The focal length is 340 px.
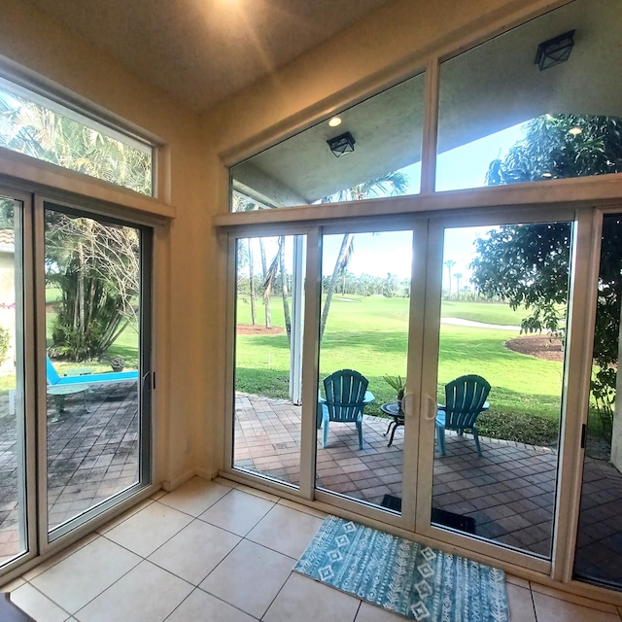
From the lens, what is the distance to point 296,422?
2922 mm

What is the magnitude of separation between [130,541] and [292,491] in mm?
1175

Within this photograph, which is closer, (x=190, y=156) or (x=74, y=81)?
(x=74, y=81)

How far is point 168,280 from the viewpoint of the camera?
8.93ft

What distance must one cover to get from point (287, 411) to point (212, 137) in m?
2.48

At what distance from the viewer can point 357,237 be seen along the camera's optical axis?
8.10ft

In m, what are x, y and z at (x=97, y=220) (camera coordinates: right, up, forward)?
(-1.49, 0.63, 2.34)

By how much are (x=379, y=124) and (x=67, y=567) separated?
3.53 m

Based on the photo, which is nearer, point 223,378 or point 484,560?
point 484,560

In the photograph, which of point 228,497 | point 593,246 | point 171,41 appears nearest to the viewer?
point 593,246

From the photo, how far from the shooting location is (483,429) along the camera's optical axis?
2.26m

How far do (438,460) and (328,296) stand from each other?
1.39 m

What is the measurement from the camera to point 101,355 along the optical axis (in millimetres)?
2438

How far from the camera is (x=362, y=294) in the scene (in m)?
2.47

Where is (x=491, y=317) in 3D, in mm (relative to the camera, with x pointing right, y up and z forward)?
(1144, -40, 2131)

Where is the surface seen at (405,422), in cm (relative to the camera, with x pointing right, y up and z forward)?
(66, -78, 235)

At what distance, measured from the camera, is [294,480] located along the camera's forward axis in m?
2.82

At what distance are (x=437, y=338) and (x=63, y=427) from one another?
2578mm

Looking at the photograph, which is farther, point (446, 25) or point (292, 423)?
point (292, 423)

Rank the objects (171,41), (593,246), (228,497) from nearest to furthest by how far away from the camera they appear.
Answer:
1. (593,246)
2. (171,41)
3. (228,497)

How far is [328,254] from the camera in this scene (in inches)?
101

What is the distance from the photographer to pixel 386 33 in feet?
7.29

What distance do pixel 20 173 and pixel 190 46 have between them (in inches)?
54.2
